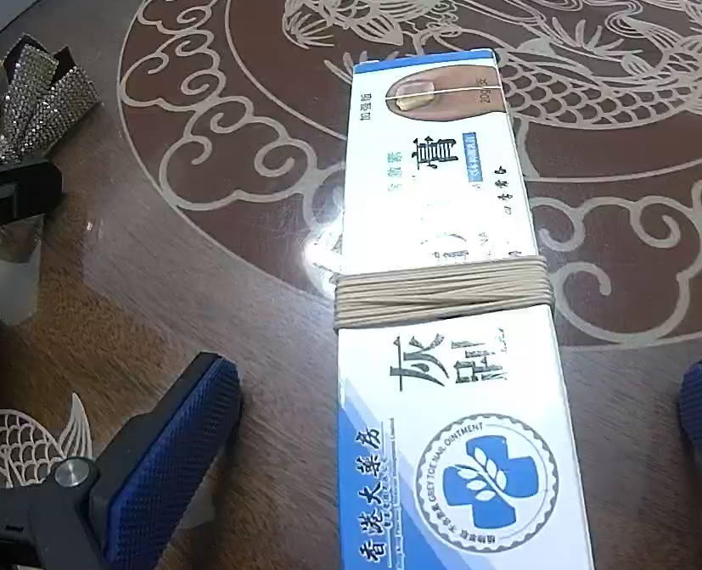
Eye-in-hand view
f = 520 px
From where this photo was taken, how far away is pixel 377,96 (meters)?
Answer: about 0.132 meters
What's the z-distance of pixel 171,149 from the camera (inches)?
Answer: about 6.7 inches
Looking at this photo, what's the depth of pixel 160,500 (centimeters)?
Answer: about 8.4 centimeters
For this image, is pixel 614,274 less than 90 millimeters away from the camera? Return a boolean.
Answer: false
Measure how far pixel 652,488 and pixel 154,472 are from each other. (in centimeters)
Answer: about 10.1 centimeters
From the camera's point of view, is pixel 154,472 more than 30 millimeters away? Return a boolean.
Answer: true
